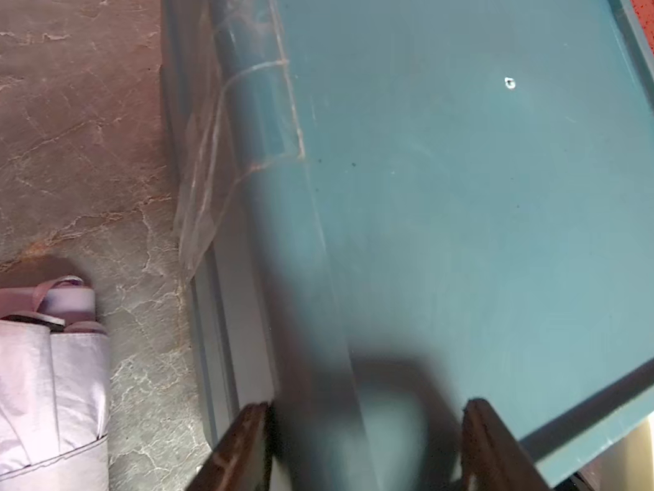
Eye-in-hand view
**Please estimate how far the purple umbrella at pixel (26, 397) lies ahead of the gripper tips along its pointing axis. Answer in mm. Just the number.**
64

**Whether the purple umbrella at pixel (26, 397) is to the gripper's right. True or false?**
False.

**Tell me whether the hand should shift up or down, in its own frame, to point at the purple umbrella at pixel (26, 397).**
down

